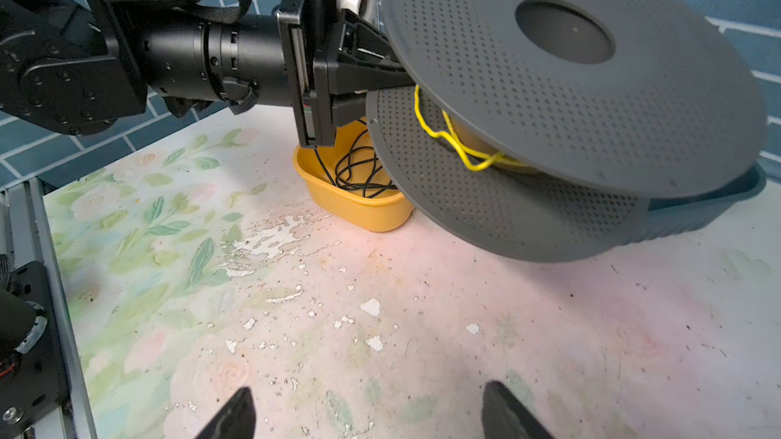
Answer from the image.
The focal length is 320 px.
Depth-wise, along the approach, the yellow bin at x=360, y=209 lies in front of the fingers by 25.9 cm.
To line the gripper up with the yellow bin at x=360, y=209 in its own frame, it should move 0.1 cm to the left and 6.7 cm down.
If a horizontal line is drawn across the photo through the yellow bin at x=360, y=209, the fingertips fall below it.
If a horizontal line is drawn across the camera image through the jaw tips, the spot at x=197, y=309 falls above it.
